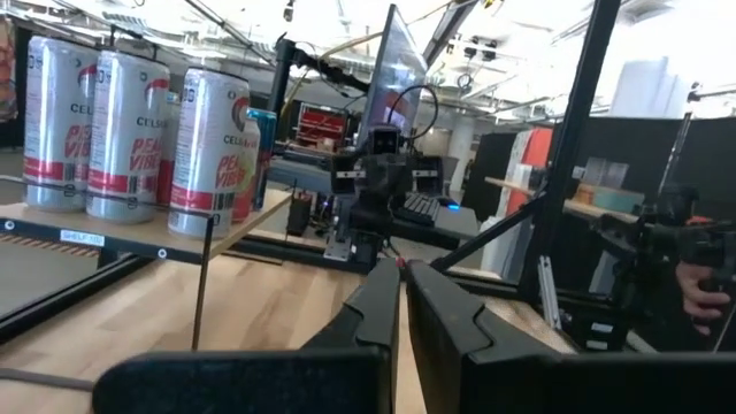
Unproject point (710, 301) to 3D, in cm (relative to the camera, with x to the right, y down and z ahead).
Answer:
(43.3, 11.6, 47.1)

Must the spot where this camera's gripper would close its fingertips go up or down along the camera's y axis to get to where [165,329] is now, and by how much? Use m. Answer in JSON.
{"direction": "down", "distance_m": 0.125}

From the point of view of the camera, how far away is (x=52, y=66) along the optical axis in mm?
316

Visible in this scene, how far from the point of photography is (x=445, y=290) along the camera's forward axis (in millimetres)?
83

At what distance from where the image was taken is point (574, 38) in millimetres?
4306

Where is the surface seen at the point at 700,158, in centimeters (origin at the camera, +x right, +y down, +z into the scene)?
(212.9, -34.0, 237.9)

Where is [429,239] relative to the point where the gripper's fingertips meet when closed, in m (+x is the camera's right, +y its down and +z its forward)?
(0.160, 0.066, 0.981)

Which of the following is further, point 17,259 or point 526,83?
point 526,83

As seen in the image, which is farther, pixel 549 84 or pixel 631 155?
pixel 549 84

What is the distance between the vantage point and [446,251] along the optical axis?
112.1 cm

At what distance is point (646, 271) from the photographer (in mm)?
781

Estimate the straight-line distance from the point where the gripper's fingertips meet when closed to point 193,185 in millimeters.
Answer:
286

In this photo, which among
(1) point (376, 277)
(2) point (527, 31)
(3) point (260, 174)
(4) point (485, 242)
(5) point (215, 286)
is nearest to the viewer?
(1) point (376, 277)

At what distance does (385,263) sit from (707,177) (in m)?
3.028

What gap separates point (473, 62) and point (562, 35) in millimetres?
1035

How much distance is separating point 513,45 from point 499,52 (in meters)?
0.180

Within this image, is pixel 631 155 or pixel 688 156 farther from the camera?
pixel 631 155

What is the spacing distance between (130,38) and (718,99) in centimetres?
616.4

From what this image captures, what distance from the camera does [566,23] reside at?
4.084m

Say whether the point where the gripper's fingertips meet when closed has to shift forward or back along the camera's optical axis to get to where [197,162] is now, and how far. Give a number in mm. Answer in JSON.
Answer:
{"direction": "forward", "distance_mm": 223}

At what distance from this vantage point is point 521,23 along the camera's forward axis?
13.631 feet

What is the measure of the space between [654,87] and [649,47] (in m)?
0.458

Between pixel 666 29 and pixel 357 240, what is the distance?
4295 mm

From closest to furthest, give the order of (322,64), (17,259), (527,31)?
(322,64) < (17,259) < (527,31)

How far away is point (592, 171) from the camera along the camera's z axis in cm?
273.7

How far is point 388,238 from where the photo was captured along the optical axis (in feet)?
2.623

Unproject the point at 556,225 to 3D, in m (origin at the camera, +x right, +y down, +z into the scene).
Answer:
(0.377, 0.031, 0.756)
